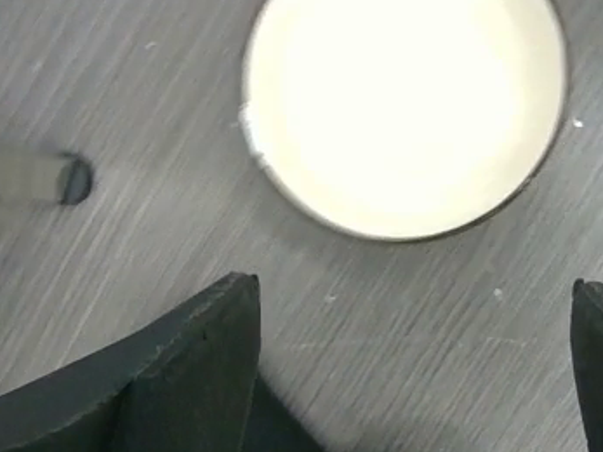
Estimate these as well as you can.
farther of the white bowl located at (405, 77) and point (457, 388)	Point (457, 388).
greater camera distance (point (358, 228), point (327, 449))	Point (327, 449).
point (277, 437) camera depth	311 millimetres.
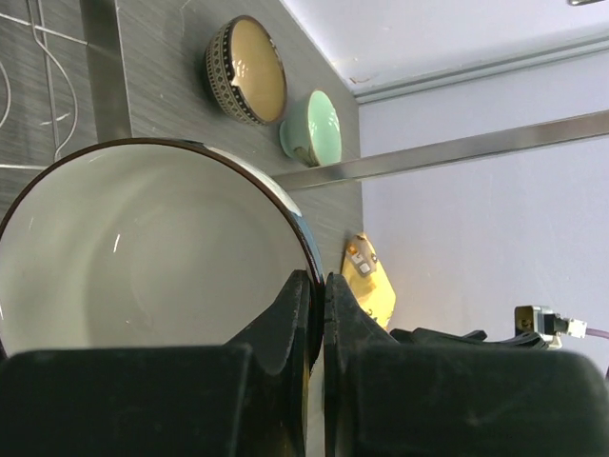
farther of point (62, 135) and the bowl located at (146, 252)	Point (62, 135).
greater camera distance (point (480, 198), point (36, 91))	Point (480, 198).
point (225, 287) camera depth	173 millimetres.
